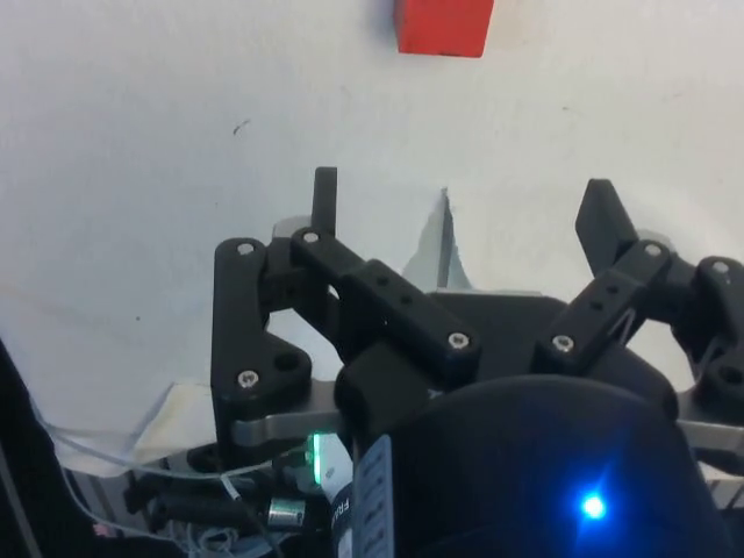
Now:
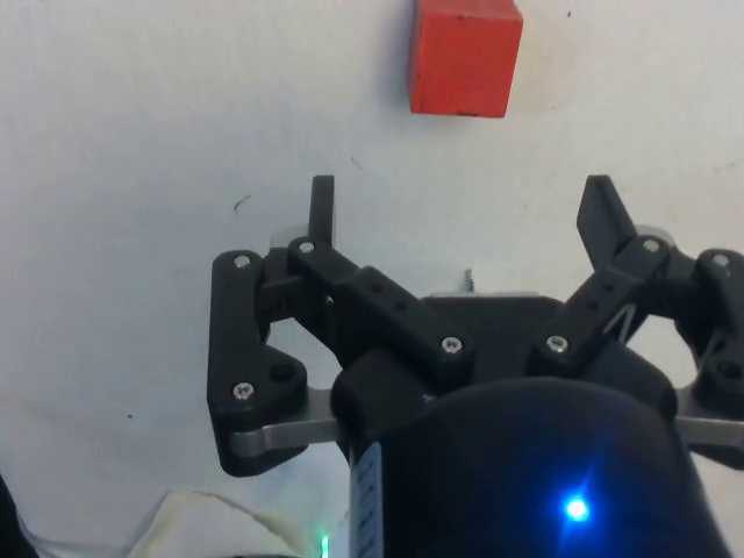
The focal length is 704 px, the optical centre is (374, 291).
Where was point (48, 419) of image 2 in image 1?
[62, 321]
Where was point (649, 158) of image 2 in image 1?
[608, 90]
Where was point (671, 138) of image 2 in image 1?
[628, 73]
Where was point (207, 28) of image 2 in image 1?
out of view
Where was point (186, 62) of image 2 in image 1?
out of view
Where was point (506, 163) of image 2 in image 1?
[481, 94]
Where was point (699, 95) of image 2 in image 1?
[654, 35]
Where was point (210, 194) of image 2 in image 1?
[212, 120]
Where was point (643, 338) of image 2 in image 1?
hidden
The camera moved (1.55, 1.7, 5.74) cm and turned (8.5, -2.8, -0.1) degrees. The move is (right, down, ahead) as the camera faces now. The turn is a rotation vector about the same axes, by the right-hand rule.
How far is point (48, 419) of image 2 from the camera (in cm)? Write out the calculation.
Same point in image 1: (62, 321)
Lens distortion: small
Corrected for the turn = (62, 321) rotated by (-8.5, 2.8, 0.1) degrees = (97, 425)
Parallax in x = 97 − 48 = 49 px
Pixels from centre = 97 − 374 = -277 px
Depth = (focal length × move right − pixels from centre × move ahead) / parallax = (704 × 1.55 − (-277) × 5.74) / 49 = (1091.2 − (-1589.98)) / 49 = 2681.18 / 49 = 54.7 cm
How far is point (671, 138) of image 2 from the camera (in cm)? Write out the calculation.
Same point in image 1: (628, 73)
Lens distortion: small
Corrected for the turn = (628, 73) rotated by (-8.5, 2.8, 0.1) degrees = (658, 181)
Parallax in y = 181 − 138 = 43 px
Pixels from centre = 181 − 291 = -110 px
Depth = (focal length × move down − pixels from centre × move ahead) / parallax = (704 × 1.7 − (-110) × 5.74) / 43 = (1196.8 − (-631.4)) / 43 = 1828.2 / 43 = 42.5 cm
